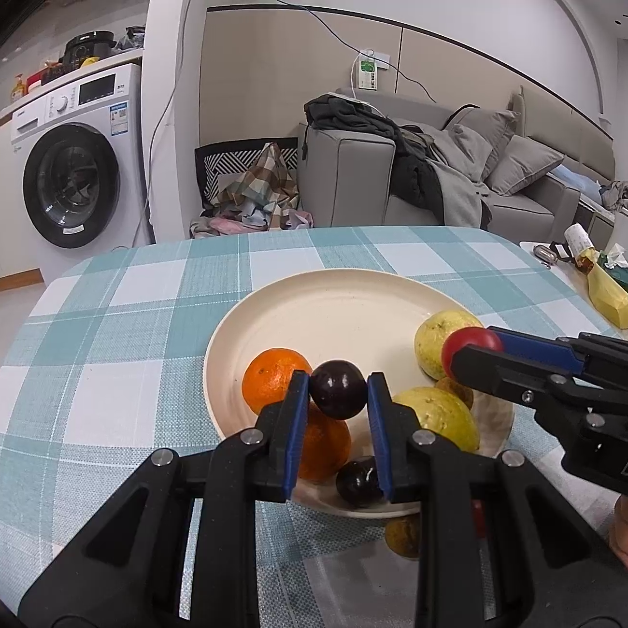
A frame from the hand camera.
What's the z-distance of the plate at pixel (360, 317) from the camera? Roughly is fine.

Roughly 291 mm.

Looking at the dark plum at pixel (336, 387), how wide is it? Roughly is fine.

That'd be about 23 mm.

